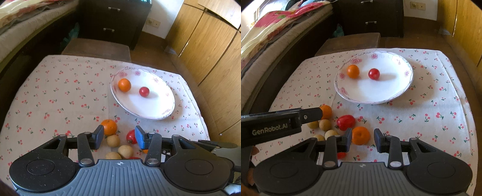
Question: Compare the white flowered plate near x=376, y=93 with the surface at x=366, y=131: which one is closer to the camera? Answer in JSON.
Answer: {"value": "surface at x=366, y=131"}

Question: The surface at x=313, y=81 or the small red fruit near x=341, y=155, farther from camera? Answer in JSON.
Answer: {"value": "surface at x=313, y=81"}

Question: Could you estimate how far the small red tomato near x=373, y=74 is from the camera (cm)? No need to be exact. Answer in JSON.
Answer: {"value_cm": 26}

Question: In this image, which is closer: the surface at x=432, y=59 or the surface at x=445, y=36? Answer in JSON.
Answer: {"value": "surface at x=432, y=59"}

Question: Is the surface at x=378, y=117 out past 40 centimeters from the camera? Answer in JSON.
Answer: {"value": false}

